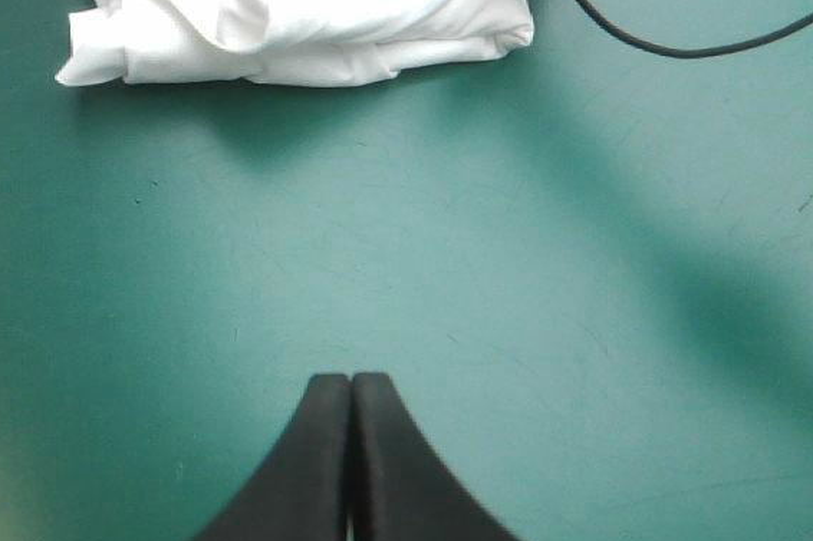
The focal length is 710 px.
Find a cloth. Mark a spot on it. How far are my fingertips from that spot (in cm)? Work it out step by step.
Where the fingertips would meet: pixel (358, 423), depth ≈ 12.0 cm
Cloth: pixel (266, 6), depth ≈ 35.6 cm
Ahead = object depth − fingertip depth = 35.6 − 12.0 = 23.6 cm
Right of the fingertips ≈ -4.3 cm
Down from the fingertips ≈ -14.7 cm
Distance = √(ahead² + right² + down²) = √(23.6² + (-4.3)² + (-14.7)²) = 28.1 cm
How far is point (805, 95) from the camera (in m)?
0.440
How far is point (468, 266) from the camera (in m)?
0.378
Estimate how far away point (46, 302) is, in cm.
34.6
